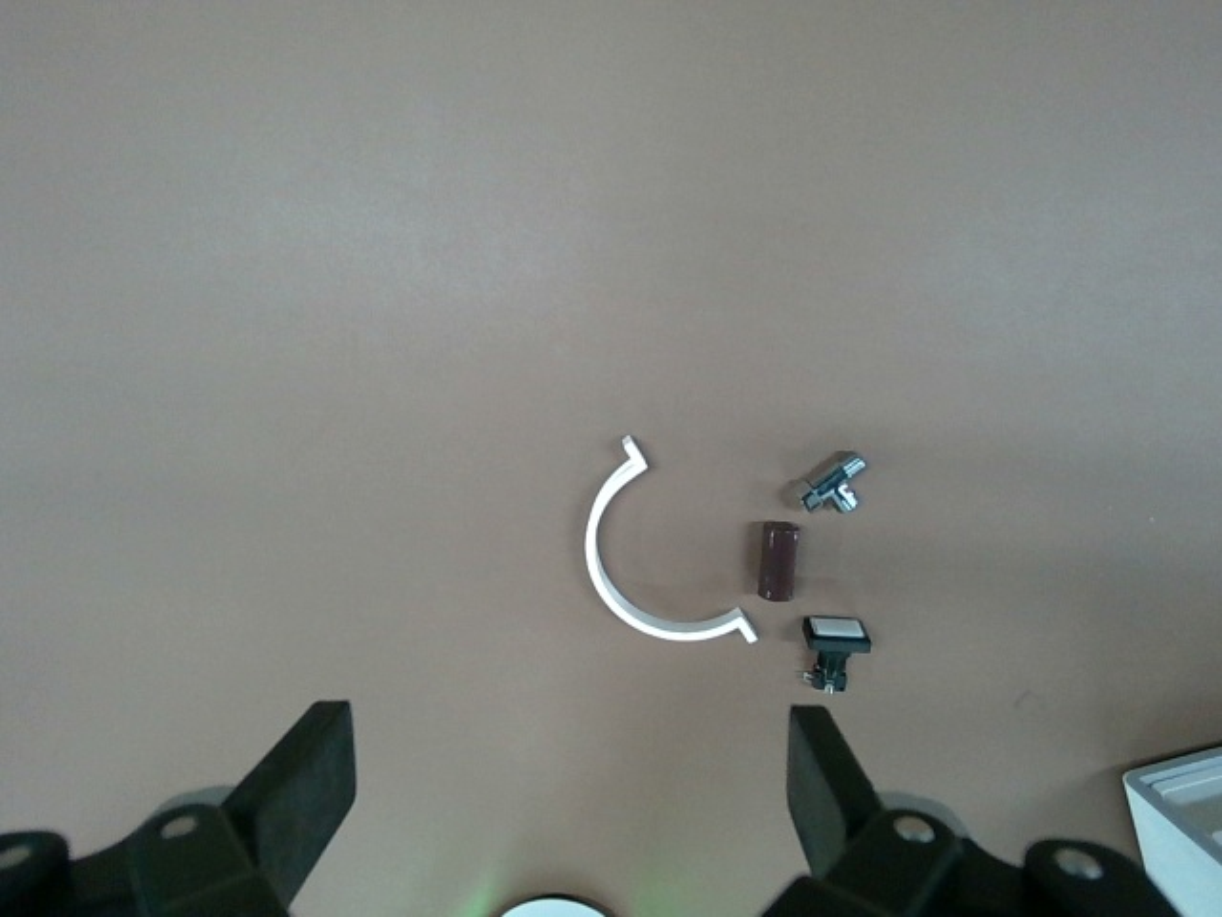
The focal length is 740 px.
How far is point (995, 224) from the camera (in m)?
0.567
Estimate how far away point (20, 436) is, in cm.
63.4
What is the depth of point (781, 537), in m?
0.599
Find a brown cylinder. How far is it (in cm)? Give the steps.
Location: (778, 549)
Edge pixels: (775, 601), (781, 523)
Span in pixels = sqrt((781 - 775)^2 + (601 - 523)^2) = 78 px
Physical span ≈ 6.5 cm
Depth = focal length * physical span / span in pixels = 740 * 6.5 / 78 = 61.7 cm
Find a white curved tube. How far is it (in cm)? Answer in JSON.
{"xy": [638, 619], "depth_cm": 62.3}
